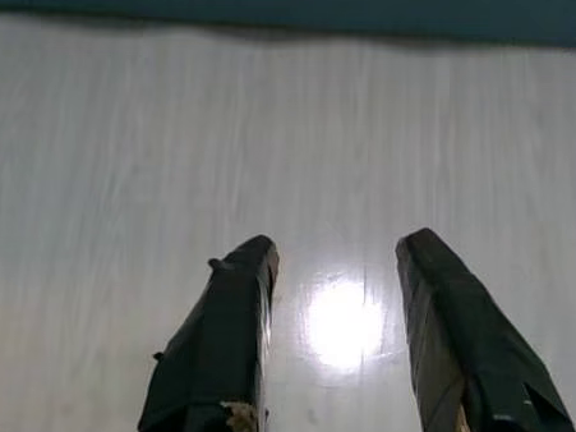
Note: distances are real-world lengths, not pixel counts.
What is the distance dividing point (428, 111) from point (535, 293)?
31.4cm

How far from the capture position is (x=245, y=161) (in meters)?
0.79

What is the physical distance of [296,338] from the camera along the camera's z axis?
724 millimetres

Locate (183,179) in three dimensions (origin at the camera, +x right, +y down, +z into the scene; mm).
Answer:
(-158, -55, 780)

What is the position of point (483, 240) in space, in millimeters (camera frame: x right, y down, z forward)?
(288, 37, 773)

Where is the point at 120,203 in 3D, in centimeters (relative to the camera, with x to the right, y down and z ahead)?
(-24.9, -1.8, 77.2)

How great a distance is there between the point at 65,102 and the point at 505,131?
0.70 m

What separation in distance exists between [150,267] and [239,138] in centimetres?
23.3

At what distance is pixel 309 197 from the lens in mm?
778

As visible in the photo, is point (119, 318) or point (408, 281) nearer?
point (408, 281)

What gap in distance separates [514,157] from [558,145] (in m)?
0.08

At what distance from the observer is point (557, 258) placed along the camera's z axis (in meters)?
0.77

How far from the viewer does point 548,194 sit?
797 millimetres

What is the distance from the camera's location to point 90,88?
32.24 inches

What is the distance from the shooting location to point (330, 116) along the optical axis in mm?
810

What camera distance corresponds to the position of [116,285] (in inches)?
29.17

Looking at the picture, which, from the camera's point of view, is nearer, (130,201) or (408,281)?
(408,281)

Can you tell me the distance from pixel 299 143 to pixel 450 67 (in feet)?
0.93

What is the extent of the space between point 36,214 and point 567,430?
81.2 cm

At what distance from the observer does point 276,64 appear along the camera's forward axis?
82.9 cm
